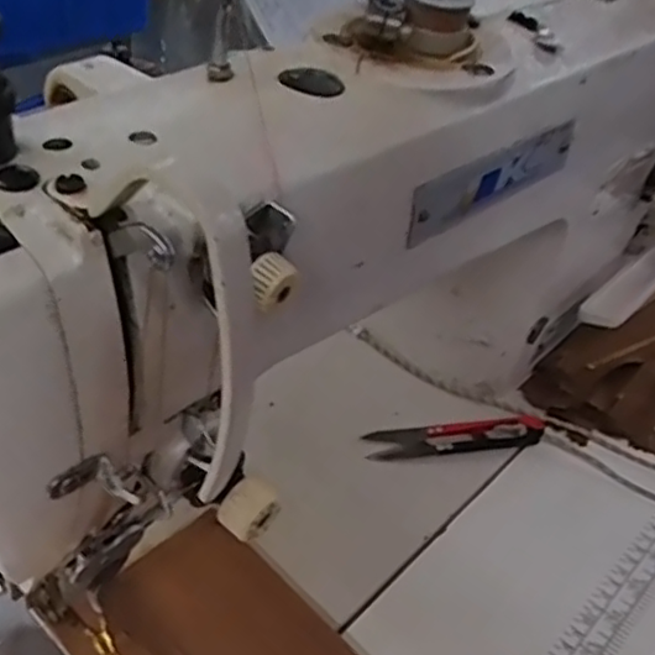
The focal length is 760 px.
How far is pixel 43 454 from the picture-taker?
0.19 meters

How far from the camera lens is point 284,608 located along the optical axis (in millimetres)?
346

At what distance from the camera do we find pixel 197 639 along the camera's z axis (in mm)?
326

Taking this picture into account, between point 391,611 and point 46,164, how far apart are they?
0.867 ft

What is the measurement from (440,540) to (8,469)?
260mm

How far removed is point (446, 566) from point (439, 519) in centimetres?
3.1

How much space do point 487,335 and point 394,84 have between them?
0.708 ft

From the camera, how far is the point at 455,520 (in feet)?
1.32

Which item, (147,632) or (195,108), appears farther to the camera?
(147,632)

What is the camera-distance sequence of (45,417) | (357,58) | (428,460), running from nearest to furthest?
(45,417)
(357,58)
(428,460)

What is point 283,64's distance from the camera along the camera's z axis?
25.9cm

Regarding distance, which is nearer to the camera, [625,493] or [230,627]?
[230,627]

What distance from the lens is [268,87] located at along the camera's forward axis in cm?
24.6

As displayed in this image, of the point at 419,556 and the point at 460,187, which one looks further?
the point at 419,556

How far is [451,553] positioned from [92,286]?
274mm

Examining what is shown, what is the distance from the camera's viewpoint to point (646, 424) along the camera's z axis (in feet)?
1.56

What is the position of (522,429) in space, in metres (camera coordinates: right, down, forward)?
(0.112, 0.060, 0.452)

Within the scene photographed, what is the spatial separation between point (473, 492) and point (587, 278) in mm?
191

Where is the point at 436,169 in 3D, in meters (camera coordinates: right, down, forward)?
(0.037, -0.053, 0.268)

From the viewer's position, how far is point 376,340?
1.616ft

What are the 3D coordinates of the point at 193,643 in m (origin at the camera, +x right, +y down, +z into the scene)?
(-0.059, 0.140, 0.325)

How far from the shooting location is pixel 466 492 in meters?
0.42

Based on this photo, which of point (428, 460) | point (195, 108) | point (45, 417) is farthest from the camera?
point (428, 460)
